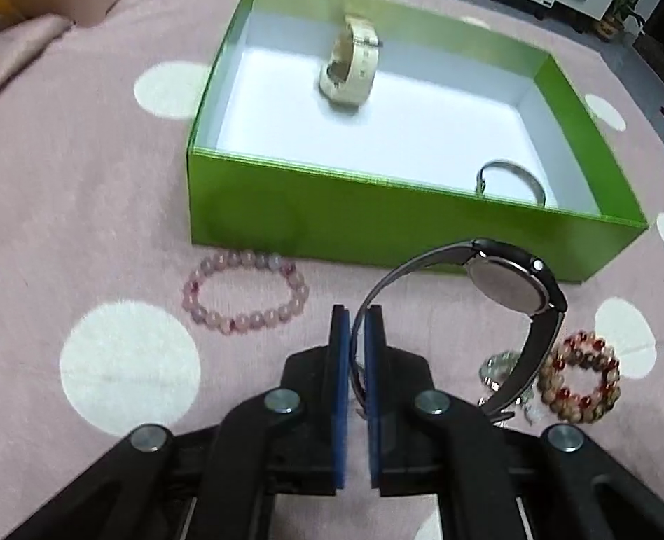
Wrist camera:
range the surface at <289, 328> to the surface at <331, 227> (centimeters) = 6
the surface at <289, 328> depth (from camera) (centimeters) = 22
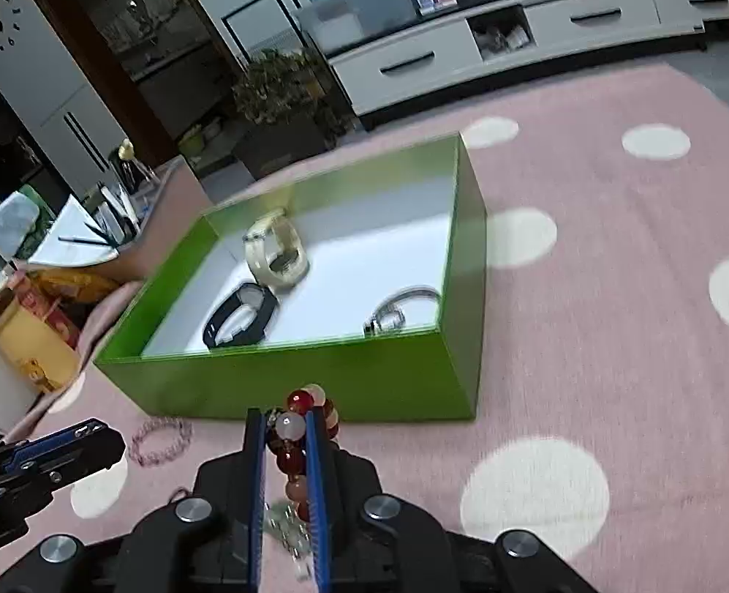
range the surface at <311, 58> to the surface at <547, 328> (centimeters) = 196
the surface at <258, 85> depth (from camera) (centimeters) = 187
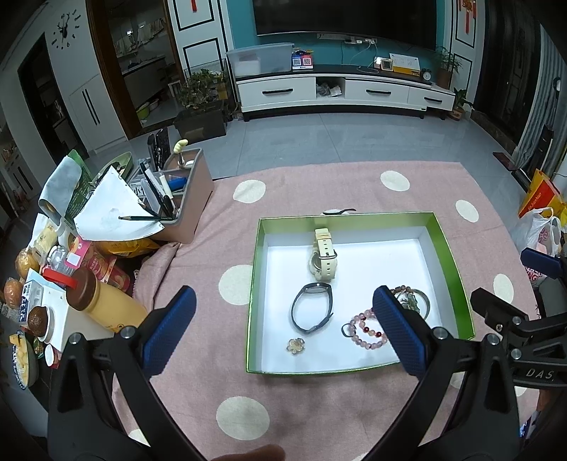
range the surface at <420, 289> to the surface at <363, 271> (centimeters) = 10
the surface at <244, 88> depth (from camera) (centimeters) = 141
